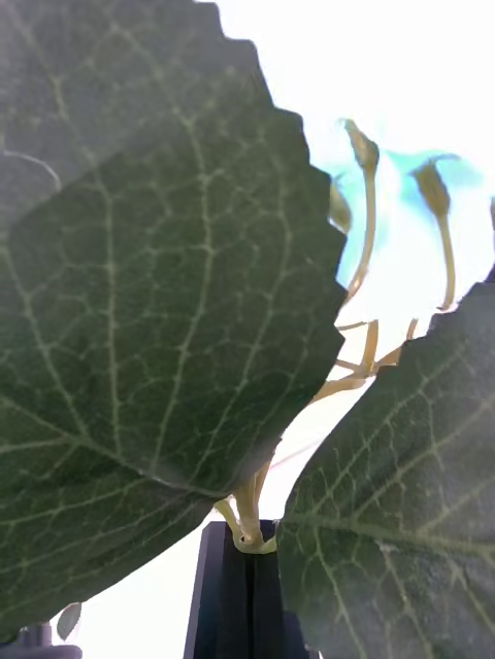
Q: Could you estimate how far pixel (291,463) is from the camera?
A. 1698 mm B. 522 mm C. 942 mm
A: B
Q: Let me know the depth of pixel (106,629).
A. 426 mm B. 1706 mm C. 677 mm D. 1075 mm
A: A
Q: Compute the depth of pixel (128,595) in camera coordinates.
A. 738 mm B. 277 mm C. 452 mm
A: C
Q: Please verify whether the lens is less than 590 mm from pixel (160,592).
A. Yes B. No
A: A
Q: Give me the range from the camera to pixel (154,589).
A. 219 mm B. 446 mm C. 909 mm D. 1853 mm
A: B
